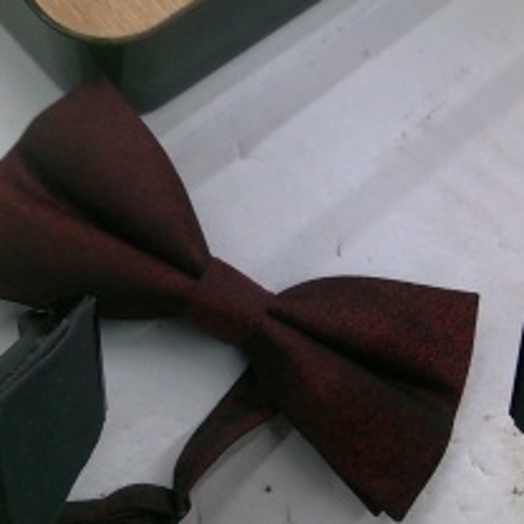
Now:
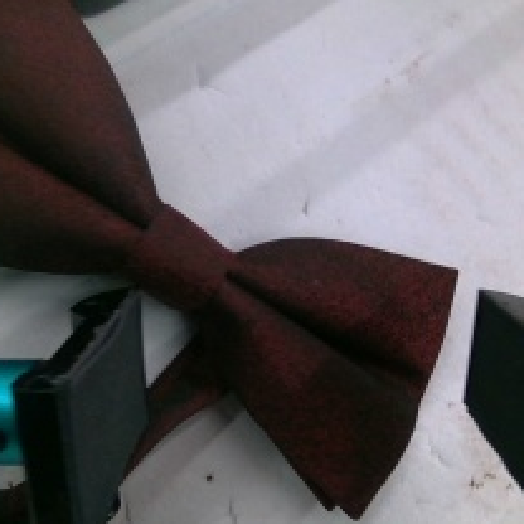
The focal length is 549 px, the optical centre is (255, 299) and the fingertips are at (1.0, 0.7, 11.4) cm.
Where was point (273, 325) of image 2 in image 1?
[310, 351]
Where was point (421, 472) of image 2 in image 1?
[464, 481]
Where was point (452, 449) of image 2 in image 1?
[492, 459]
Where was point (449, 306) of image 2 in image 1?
[473, 326]
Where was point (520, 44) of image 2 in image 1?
out of view
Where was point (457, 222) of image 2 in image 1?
[479, 252]
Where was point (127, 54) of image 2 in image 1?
[179, 139]
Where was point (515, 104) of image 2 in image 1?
out of view
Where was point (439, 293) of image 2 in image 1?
[462, 316]
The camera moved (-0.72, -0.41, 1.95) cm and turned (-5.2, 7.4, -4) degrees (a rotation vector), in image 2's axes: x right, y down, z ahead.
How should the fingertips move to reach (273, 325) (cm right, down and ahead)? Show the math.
Same point in image 1: (310, 351)
Lens distortion: small
With the camera's turn undone = (310, 351) rotated by (5.2, -7.4, 4) degrees = (237, 302)
Shift in x = 237 - 273 = -36 px
Pixels from centre = 237 - 255 = -18 px
Depth = (focal length · move right - pixels from centre · move ahead) / shift = (549 · (-0.72) - (-18) · 1.95) / (-36) = (-395.28 - (-35.1)) / (-36) = -360.18 / (-36) = 10.0 cm
Right of the camera = (x - centre x) · depth / focal length = (273 - 255) · 10.0 / 549 = 0.3 cm
Down from the camera = (y - centre y) · depth / focal length = (325 - 299) · 10.0 / 549 = 0.5 cm
Offset = (right, down, depth) - fingertips = (0.3, 0.5, 10.0) - (1.0, 0.7, 11.4) = (-0.7, -0.2, -1.4) cm
Would closing now pinch that exact spot? yes
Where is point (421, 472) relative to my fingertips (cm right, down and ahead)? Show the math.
Same point in image 1: (464, 481)
Lens distortion: small
With the camera's turn undone = (464, 481) rotated by (5.2, -7.4, 4) degrees = (372, 432)
Shift in x = 372 - 421 = -49 px
Pixels from centre = 372 - 255 = 117 px
Depth = (focal length · move right - pixels from centre · move ahead) / shift = (549 · (-0.72) - 117 · 1.95) / (-49) = (-395.28 - 228.15) / (-49) = -623.43 / (-49) = 12.7 cm
Right of the camera = (x - centre x) · depth / focal length = (421 - 255) · 12.7 / 549 = 3.8 cm
Down from the camera = (y - centre y) · depth / focal length = (472 - 299) · 12.7 / 549 = 4.0 cm
Offset = (right, down, depth) - fingertips = (3.8, 4.0, 12.7) - (1.0, 0.7, 11.4) = (2.8, 3.3, 1.3) cm
Would closing now pinch that exact spot? no
